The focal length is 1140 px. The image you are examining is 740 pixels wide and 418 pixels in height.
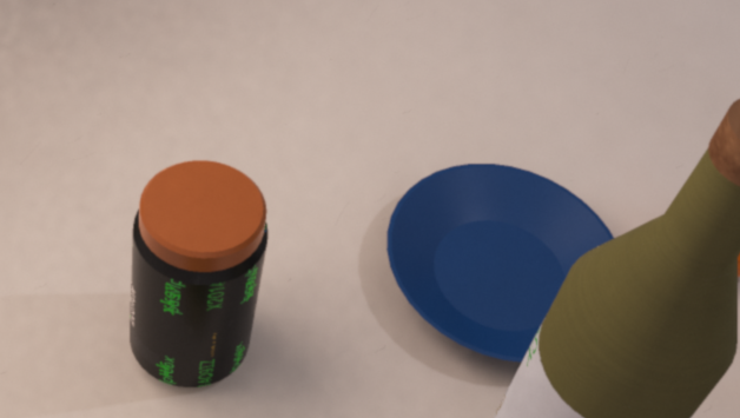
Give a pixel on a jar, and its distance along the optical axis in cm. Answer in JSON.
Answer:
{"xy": [196, 272], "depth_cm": 54.8}

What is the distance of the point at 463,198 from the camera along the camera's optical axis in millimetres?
738

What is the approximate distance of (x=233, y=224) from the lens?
550mm

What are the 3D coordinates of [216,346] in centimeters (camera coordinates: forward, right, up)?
(59.7, -8.0, -7.2)

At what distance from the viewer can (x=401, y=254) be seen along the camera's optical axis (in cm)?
69.1

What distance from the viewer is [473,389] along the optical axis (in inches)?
26.01

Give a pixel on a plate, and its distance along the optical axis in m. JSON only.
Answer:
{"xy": [488, 252], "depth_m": 0.722}

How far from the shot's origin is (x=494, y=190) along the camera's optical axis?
744 millimetres

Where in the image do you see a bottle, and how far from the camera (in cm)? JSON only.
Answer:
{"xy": [649, 311], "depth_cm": 44.1}

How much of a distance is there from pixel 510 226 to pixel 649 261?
0.301 metres

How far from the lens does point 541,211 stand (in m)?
0.742

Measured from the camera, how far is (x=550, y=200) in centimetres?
74.3

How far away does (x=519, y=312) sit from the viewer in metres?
0.697

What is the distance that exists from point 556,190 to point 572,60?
15.9cm

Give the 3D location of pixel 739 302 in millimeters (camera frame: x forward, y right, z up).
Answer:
(738, 239, -60)
